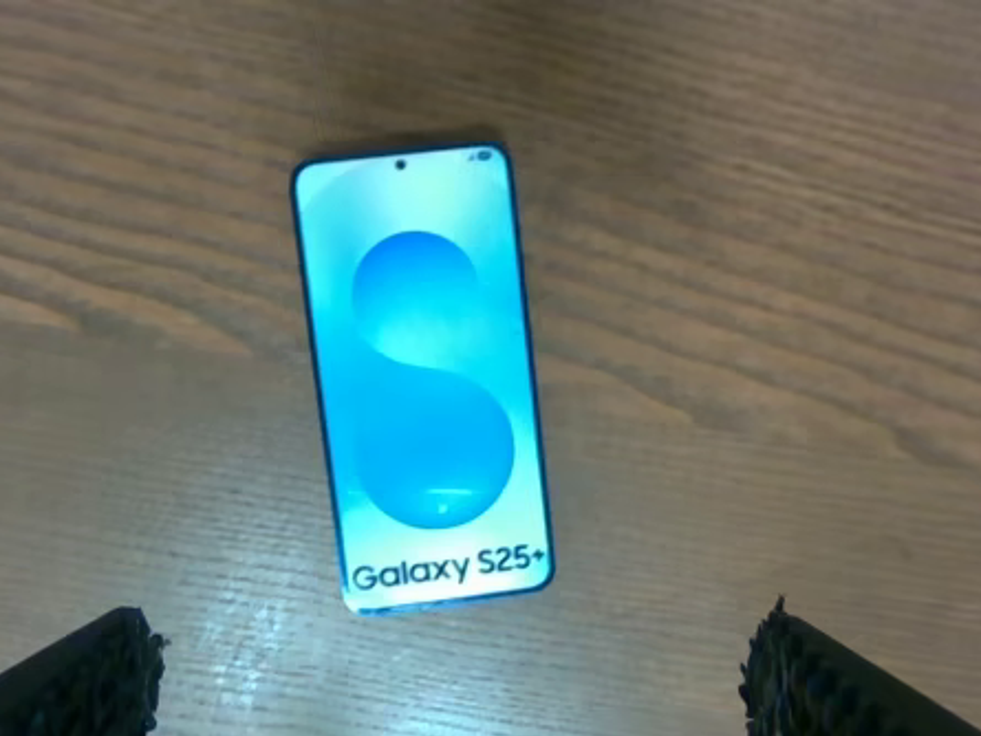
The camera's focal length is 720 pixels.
Which way must you shift to be aligned with the phone @ 406,212: left or right?
1) left 2) right
1
How far does the arm still need to advance before the fingertips are even with the phone @ 406,212?
1) 0.173 m 2) 0.075 m 3) 0.264 m 4) 0.114 m
1
To aim straight at the phone @ 406,212, how far up or down in the gripper's frame should the gripper travel?
1) 0.022 m down 2) 0.022 m up
2
